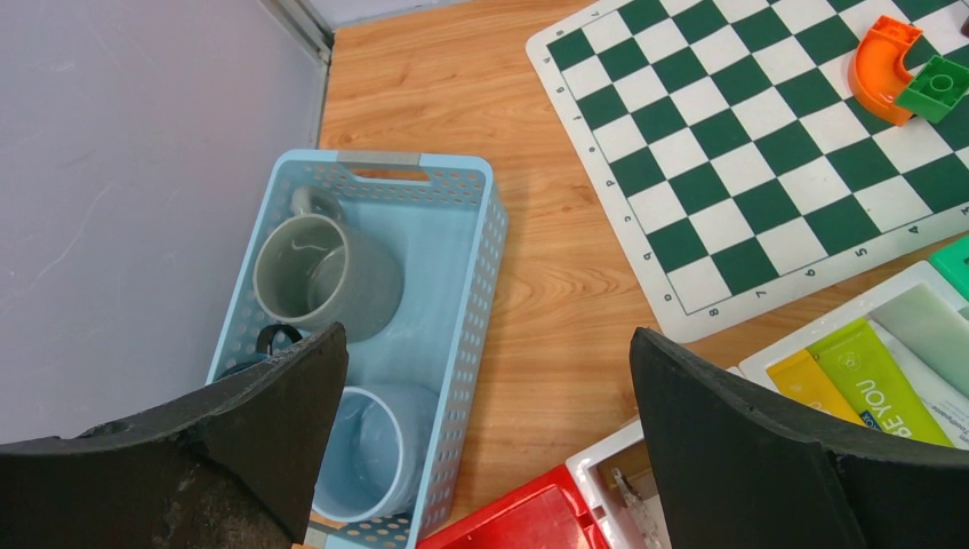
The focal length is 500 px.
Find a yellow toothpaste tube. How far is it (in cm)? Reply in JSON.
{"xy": [853, 357], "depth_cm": 32.0}
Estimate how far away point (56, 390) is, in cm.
33.5
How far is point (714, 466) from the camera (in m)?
0.094
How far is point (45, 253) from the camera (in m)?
0.332
